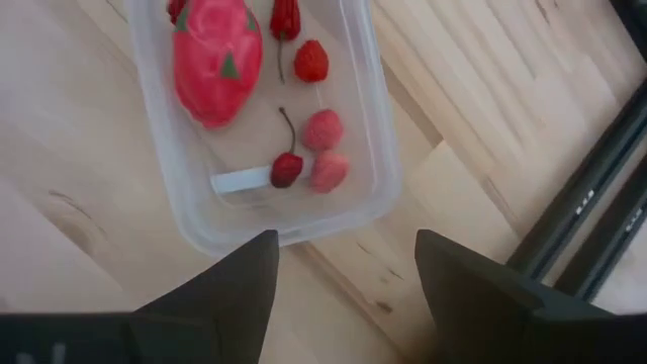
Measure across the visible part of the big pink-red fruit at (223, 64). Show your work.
Real size ≈ 4.4 cm
Edges: (174, 64), (260, 64)
Apparent size = 260 - 174 = 86 px
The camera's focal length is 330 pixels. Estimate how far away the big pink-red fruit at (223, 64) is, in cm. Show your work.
Distance = focal length * real size / apparent size = 330 * 4.4 / 86 = 16.9 cm
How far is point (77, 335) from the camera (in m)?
0.034
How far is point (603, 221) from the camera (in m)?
0.294
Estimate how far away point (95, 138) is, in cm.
18.9
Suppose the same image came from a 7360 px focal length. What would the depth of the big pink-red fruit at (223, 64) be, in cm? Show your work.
Distance = focal length * real size / apparent size = 7360 * 4.4 / 86 = 376.6 cm
